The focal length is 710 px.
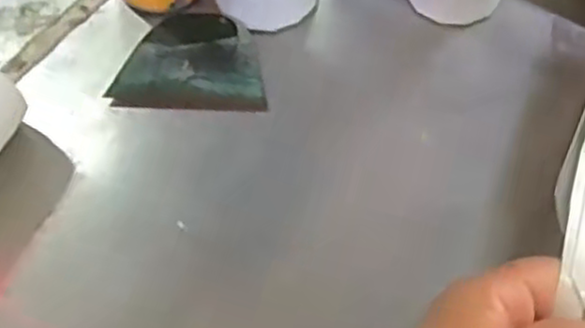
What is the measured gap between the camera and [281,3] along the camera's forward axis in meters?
0.421

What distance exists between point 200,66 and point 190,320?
0.576ft

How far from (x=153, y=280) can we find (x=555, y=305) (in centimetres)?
28.3

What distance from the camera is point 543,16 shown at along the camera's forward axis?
402 mm

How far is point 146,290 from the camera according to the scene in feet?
1.547

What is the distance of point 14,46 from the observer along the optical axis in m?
0.440

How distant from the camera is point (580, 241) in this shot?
26.9 cm

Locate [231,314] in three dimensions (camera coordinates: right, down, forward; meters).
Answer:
(-0.039, 0.102, 0.507)

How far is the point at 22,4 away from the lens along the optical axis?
0.456 m

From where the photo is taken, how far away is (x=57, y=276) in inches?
16.90

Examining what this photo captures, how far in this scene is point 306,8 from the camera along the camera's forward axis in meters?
0.429

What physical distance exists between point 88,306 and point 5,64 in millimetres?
145

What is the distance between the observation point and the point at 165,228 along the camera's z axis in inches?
18.35

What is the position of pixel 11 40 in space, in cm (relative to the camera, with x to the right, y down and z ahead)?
(-15.6, -7.1, 44.2)

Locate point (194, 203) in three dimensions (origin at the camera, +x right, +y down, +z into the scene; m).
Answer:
(-0.060, 0.025, 0.477)
